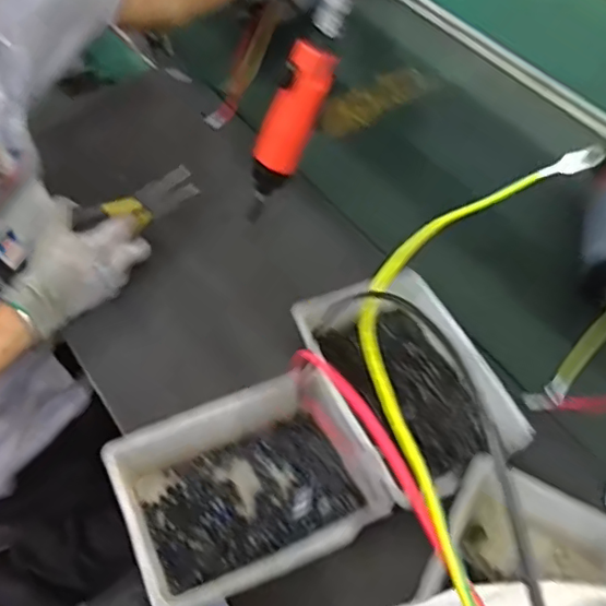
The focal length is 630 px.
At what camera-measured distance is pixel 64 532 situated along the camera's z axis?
32.26 inches

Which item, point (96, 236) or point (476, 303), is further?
point (476, 303)

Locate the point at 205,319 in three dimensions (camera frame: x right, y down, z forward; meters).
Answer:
(-0.108, 0.019, 0.696)

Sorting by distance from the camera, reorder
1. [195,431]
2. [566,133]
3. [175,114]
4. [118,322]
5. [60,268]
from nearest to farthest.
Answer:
[195,431]
[60,268]
[118,322]
[175,114]
[566,133]

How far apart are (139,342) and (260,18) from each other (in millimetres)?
565

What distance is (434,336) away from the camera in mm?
636

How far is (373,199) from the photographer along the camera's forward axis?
720mm

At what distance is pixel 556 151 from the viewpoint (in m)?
0.955

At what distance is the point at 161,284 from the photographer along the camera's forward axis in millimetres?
694

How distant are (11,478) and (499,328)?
0.560 meters

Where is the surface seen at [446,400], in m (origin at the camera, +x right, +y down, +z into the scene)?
(0.134, 0.092, 0.601)

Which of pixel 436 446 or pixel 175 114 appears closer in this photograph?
pixel 436 446

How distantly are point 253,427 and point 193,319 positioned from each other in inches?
6.80

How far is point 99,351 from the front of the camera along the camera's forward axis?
65.6cm

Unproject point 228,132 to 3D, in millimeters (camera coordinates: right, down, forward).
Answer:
(-101, -230, 861)

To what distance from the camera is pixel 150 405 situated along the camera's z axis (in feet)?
2.169

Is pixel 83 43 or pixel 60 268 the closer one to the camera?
pixel 60 268

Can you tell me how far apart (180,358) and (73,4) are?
0.426 meters

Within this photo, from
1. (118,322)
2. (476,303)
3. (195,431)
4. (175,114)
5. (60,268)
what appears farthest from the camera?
(175,114)

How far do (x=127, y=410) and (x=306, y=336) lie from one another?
8.33 inches

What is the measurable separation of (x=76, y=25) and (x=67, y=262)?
1.017 ft

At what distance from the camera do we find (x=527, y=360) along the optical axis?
661 mm

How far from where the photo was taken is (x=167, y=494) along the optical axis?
538mm
